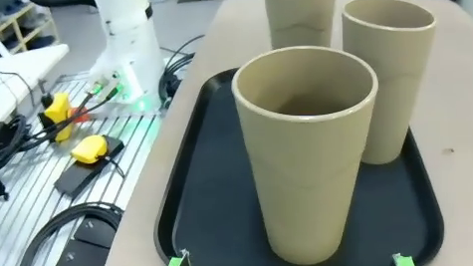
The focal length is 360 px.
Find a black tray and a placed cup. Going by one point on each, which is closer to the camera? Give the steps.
Black tray: pixel (211, 217), depth ≈ 33.7 cm
Placed cup: pixel (304, 98), depth ≈ 26.3 cm
Compare the depths: 26.3 < 33.7
Answer: placed cup
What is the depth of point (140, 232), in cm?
32.8
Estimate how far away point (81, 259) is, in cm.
45.4
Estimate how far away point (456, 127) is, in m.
0.425
